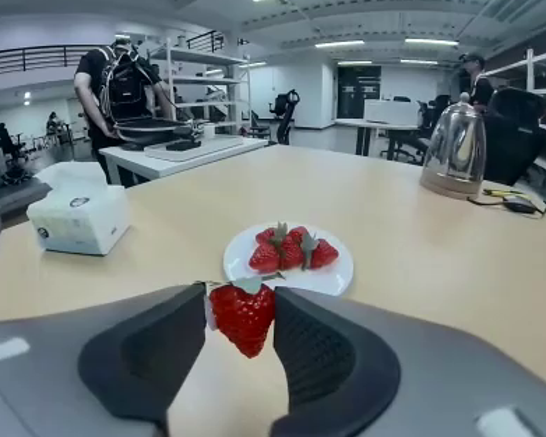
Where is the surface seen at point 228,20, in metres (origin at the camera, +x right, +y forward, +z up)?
(-0.798, 3.116, 4.024)

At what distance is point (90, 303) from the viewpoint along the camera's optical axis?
177 millimetres

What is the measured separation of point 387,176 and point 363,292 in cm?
42.9

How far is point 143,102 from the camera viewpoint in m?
1.045

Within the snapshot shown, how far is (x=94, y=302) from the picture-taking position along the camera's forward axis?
0.180 m

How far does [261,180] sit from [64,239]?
16.57 inches

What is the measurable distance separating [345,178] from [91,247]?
0.551 metres

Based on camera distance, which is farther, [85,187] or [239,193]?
[239,193]

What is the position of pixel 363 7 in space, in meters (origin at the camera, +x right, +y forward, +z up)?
(1.757, 2.511, 3.547)

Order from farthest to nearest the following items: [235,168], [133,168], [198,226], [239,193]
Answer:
[133,168] → [235,168] → [239,193] → [198,226]

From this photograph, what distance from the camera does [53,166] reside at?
206 millimetres

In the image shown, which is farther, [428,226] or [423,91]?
[423,91]

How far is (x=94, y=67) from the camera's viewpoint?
789 millimetres

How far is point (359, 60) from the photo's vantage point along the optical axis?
445.2 centimetres

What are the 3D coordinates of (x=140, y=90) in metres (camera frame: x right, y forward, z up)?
(-0.816, 0.998, 0.786)

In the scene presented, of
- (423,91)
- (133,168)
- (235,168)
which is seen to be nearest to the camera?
(235,168)

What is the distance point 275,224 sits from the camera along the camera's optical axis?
326 millimetres

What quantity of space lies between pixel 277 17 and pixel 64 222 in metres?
5.042

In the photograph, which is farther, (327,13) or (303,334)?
(327,13)

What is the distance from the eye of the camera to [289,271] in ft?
0.782

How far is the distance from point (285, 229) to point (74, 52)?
345.12 inches

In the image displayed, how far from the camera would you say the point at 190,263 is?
0.834 feet

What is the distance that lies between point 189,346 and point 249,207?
317 millimetres
